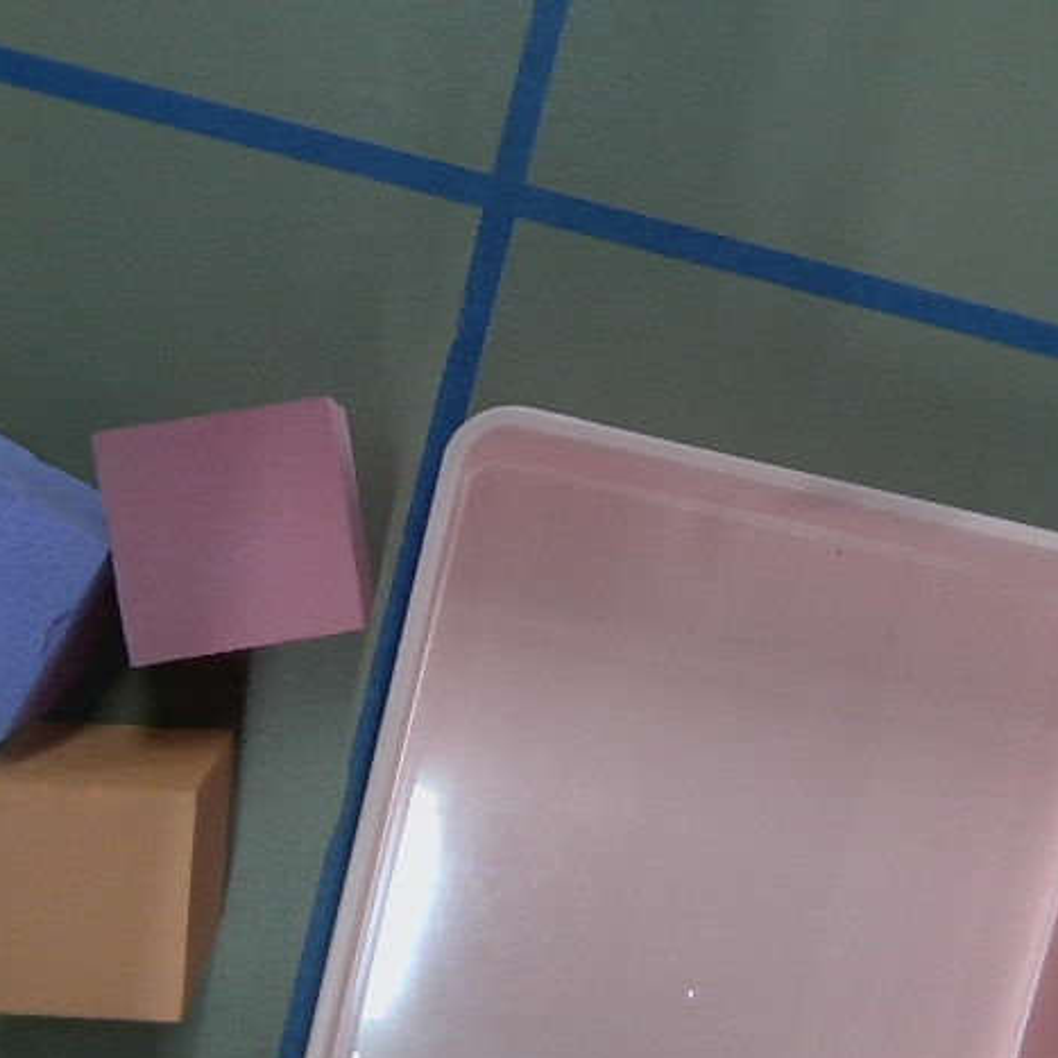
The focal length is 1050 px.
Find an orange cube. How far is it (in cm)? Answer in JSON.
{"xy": [94, 825], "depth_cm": 26.6}
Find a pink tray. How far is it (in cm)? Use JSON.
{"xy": [778, 780], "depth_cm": 33.9}
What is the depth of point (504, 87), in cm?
31.7
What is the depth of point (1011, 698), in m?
0.341
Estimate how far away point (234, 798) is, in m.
0.330
